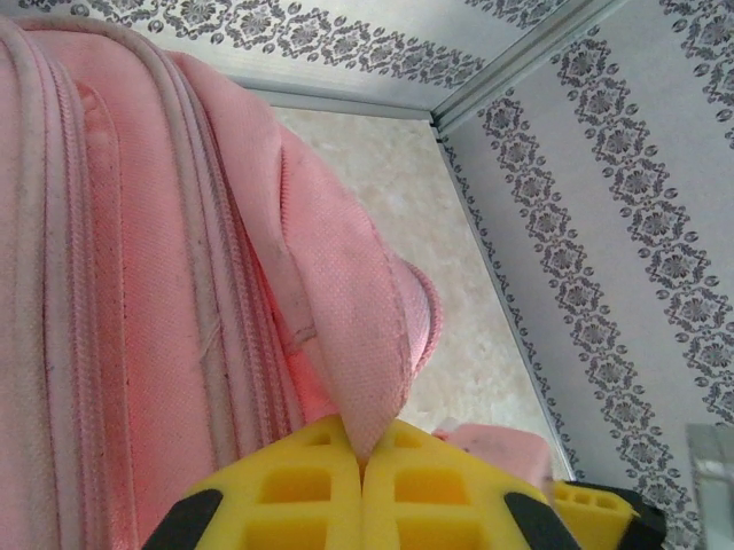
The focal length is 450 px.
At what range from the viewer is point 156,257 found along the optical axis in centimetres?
10.6

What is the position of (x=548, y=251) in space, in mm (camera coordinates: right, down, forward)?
(290, -42, 690)

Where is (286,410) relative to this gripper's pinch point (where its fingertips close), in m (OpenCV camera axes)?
(-0.017, -0.005, 0.007)

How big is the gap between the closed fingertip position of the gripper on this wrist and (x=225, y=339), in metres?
0.038

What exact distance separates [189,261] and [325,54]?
0.490 meters

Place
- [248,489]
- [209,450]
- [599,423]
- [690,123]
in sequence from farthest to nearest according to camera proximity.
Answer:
[599,423], [690,123], [209,450], [248,489]

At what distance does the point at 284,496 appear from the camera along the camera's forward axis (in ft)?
0.238

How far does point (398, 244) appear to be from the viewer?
56.9 centimetres

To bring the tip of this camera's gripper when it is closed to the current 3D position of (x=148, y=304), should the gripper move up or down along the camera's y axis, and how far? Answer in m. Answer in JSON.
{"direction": "up", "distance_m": 0.028}

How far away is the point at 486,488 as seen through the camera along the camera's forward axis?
0.065m

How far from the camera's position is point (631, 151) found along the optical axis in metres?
0.586

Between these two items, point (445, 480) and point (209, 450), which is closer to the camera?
point (445, 480)

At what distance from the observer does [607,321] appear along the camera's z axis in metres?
0.644

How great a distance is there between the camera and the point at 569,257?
0.668 m

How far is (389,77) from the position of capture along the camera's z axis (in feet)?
2.030

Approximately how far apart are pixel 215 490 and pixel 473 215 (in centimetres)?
74.7

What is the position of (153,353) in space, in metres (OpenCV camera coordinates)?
(-0.047, 0.017, 0.103)

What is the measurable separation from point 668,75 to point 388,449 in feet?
2.154

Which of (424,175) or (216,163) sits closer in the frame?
(216,163)

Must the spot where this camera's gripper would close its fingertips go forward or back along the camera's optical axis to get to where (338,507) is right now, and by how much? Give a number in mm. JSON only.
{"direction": "back", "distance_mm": 33}

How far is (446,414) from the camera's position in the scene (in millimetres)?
526

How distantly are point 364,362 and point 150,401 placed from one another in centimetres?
5.5

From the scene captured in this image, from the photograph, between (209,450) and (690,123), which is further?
(690,123)

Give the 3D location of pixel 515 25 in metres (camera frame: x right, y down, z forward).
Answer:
(0.209, -0.339, 0.599)

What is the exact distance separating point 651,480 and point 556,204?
41.8 centimetres

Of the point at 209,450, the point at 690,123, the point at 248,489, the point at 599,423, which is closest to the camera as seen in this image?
the point at 248,489

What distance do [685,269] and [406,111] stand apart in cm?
43.7
